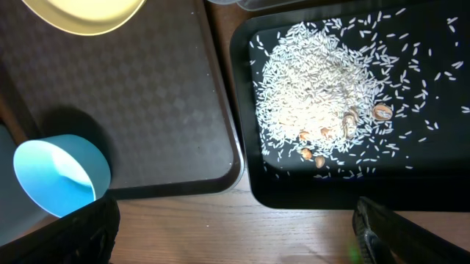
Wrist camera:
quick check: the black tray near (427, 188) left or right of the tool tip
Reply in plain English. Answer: With the gripper as reference, the black tray near (427, 188) sits to the right.
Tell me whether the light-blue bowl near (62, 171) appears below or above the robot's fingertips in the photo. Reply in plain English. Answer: In the photo, the light-blue bowl near (62, 171) is above the robot's fingertips.
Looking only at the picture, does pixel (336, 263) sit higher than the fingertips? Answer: No.
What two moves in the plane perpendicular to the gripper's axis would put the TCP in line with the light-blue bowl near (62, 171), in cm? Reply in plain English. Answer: In gripper coordinates, pointing the fingers straight at the light-blue bowl near (62, 171) calls for a shift of 25.5 cm to the left and 13.1 cm down.
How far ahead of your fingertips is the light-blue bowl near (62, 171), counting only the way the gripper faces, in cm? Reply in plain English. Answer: The light-blue bowl near (62, 171) lies ahead of the gripper tips, along the gripper axis, by 22.2 cm.
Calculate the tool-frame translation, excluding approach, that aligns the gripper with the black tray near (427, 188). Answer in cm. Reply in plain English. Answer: To center the black tray near (427, 188) on the tool axis, the gripper moves 19.6 cm to the right and 8.1 cm down.
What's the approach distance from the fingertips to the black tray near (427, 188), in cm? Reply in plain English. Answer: Measured along the approach axis, the fingertips are short of the black tray near (427, 188) by 12.3 cm.
